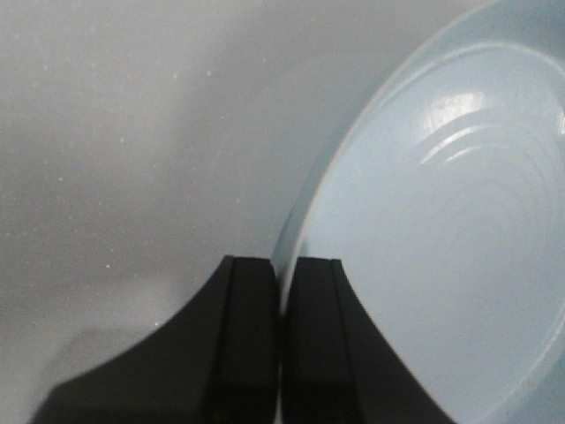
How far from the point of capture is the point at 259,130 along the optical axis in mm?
162

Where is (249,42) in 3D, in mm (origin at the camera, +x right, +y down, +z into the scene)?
(-12, -54, 156)

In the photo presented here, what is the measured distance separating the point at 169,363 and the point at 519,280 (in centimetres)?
16.3

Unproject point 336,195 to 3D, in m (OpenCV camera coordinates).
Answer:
(0.017, 0.001, 0.134)

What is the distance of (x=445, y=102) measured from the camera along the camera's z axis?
0.143m

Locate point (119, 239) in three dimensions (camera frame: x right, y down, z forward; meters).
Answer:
(-0.055, 0.016, 0.146)

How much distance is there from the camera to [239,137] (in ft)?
0.522

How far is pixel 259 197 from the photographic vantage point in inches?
6.49

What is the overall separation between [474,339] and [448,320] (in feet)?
0.065

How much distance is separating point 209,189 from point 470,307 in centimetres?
11.4

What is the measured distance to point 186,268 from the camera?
157mm

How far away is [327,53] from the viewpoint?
0.169m

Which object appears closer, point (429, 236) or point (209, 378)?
point (209, 378)

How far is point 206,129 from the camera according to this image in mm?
154

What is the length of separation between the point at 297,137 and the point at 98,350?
10.3 cm

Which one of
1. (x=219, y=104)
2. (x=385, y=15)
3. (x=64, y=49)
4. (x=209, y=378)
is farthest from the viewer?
(x=385, y=15)

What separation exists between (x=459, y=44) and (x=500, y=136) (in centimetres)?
4.1

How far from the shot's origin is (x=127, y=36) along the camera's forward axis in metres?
0.140

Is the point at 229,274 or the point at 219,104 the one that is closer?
the point at 229,274

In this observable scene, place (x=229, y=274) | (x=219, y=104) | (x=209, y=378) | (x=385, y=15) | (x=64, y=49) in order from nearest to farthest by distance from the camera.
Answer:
(x=209, y=378) < (x=229, y=274) < (x=64, y=49) < (x=219, y=104) < (x=385, y=15)

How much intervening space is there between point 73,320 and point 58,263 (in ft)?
0.065

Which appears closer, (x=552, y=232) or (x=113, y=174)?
(x=113, y=174)

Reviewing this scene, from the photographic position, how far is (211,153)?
15.6 cm
